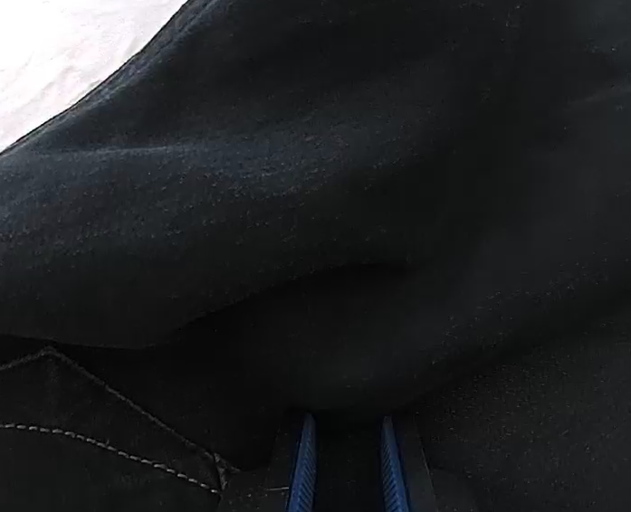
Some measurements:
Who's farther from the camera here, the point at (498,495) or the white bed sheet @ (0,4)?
the white bed sheet @ (0,4)
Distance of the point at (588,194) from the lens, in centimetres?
about 14.0 centimetres
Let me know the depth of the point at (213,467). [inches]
about 4.8 inches
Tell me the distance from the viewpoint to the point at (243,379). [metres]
about 0.124 metres
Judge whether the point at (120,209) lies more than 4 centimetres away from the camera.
yep
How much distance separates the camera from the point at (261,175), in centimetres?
about 10.7 centimetres
